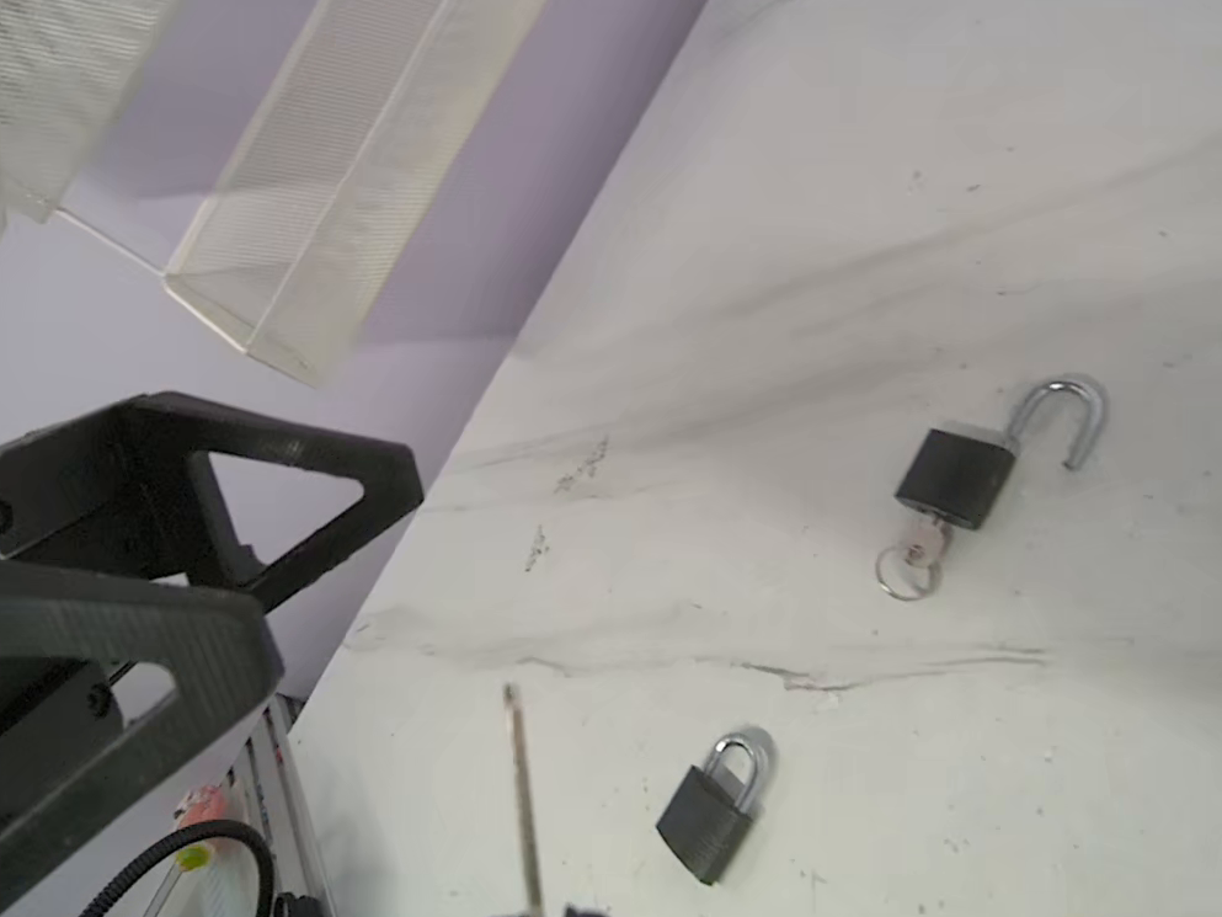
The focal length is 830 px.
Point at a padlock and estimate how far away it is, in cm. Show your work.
Pixel: (704, 825)
Endpoints: (682, 861), (758, 730)
Size in the image = √((758 - 682)² + (861 - 730)²) = 151 px
Physical size ≈ 5.5 cm
Distance from the camera = focal length · physical size / size in the image = 830 · 5.5 / 151 = 30.2 cm
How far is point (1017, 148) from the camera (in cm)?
35.2
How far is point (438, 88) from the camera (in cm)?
47.4
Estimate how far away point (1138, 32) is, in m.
0.330
